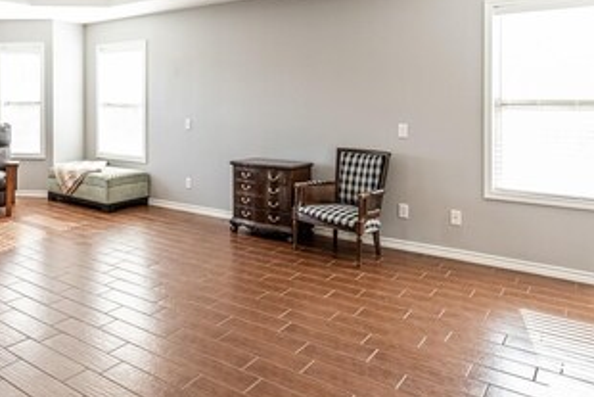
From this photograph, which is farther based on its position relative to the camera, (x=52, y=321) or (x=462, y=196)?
(x=462, y=196)

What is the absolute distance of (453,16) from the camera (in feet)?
15.1

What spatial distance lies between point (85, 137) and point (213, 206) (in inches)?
96.1

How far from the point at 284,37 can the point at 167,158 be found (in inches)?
85.1

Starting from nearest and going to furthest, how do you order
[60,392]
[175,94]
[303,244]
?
[60,392] < [303,244] < [175,94]

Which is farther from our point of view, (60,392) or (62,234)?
(62,234)

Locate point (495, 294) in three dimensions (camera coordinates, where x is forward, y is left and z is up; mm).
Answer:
(4087, -1298, -615)

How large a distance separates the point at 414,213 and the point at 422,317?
5.18 ft

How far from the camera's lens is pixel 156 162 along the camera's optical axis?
6572 millimetres

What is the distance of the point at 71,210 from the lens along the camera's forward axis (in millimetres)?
6173

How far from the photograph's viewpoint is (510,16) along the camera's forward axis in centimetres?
444

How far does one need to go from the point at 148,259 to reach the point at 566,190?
3.28 metres

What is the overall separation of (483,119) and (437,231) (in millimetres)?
1021

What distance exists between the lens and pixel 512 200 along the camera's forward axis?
15.2 ft

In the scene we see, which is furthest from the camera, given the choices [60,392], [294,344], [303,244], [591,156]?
[303,244]

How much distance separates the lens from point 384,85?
4965mm

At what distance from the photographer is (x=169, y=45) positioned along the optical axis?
621cm

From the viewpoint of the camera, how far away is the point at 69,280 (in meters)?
3.79

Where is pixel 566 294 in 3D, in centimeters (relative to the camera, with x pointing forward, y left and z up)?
(418, -178, -61)

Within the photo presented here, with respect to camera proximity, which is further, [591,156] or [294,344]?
[591,156]

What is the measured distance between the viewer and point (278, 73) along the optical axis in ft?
18.1

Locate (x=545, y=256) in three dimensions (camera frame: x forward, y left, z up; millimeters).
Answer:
(4600, -1831, -392)

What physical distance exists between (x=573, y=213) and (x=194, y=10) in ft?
13.8
